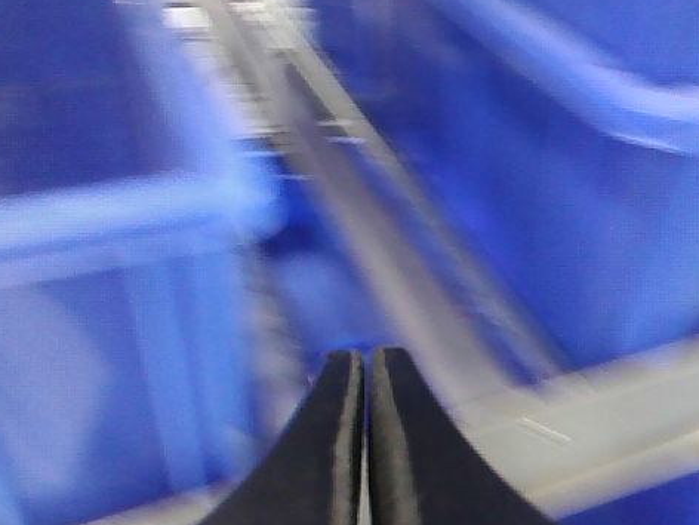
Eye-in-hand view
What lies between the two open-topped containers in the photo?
A long greyish rail runs between the two containers.

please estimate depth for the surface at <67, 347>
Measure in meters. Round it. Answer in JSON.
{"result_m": 0.27}

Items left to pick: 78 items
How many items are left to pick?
There are 78 items left to pick.

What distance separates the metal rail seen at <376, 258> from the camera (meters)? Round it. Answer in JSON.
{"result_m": 0.49}

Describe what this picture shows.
A blurry close view of blue bins on either side of greyish rails, with a dark two-fingered gripper at the bottom edge.

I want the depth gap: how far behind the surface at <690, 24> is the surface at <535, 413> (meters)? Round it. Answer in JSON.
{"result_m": 0.08}

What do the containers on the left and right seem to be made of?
They seem to be made of plastic.

